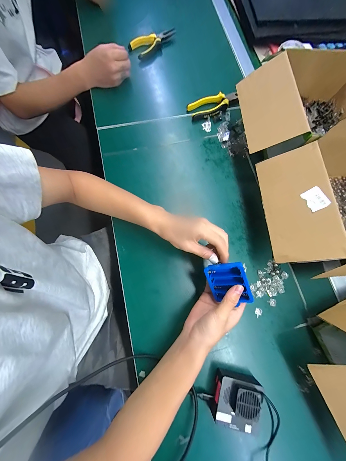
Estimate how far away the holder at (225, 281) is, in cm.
29.8
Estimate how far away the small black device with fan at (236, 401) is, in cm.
31.5
